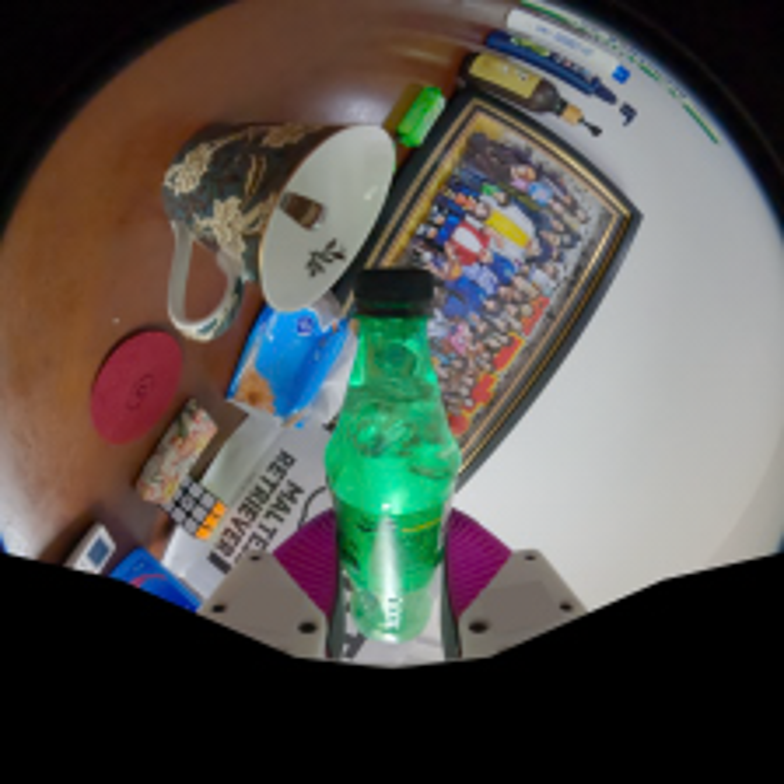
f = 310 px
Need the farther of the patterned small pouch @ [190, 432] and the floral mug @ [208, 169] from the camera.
the patterned small pouch
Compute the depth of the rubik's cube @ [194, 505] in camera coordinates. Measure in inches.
around 10.0 inches
